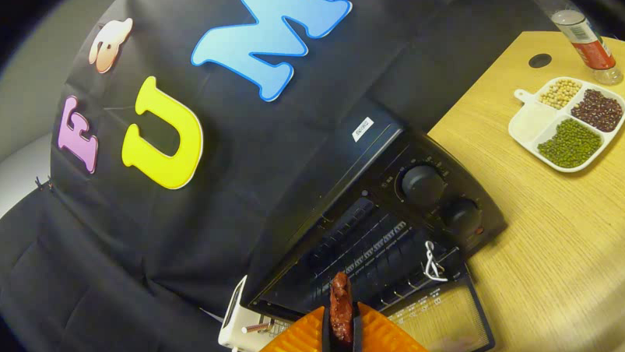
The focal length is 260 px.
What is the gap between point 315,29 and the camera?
1.471 feet

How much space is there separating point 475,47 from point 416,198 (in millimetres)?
490

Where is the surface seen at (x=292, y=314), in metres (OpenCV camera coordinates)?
(-0.032, 0.210, 0.289)

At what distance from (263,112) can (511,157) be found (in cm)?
49.2

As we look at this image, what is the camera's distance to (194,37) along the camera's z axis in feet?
1.559

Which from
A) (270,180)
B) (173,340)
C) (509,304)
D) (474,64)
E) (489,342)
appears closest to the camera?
(489,342)

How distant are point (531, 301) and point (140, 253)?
3.745ft

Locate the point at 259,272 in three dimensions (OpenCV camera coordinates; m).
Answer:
(-0.072, 0.141, 0.299)

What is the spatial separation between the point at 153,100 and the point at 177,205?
361mm

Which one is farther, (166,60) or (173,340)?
(173,340)

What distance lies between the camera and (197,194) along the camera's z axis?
66.0 centimetres

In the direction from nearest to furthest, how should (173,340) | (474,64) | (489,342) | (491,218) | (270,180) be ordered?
1. (489,342)
2. (491,218)
3. (474,64)
4. (270,180)
5. (173,340)

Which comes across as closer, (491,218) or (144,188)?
(491,218)

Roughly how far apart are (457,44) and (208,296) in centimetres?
120.3

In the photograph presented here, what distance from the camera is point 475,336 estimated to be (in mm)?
141

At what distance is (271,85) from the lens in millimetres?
516

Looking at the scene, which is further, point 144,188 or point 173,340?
point 173,340

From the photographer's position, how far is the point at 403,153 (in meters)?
0.186

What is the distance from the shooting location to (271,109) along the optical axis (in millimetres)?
541

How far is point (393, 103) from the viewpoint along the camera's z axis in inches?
19.53

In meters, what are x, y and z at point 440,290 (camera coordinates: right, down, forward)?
(0.140, 0.141, 0.222)

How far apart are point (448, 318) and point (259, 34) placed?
2.118ft

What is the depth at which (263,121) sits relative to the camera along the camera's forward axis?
0.556 meters
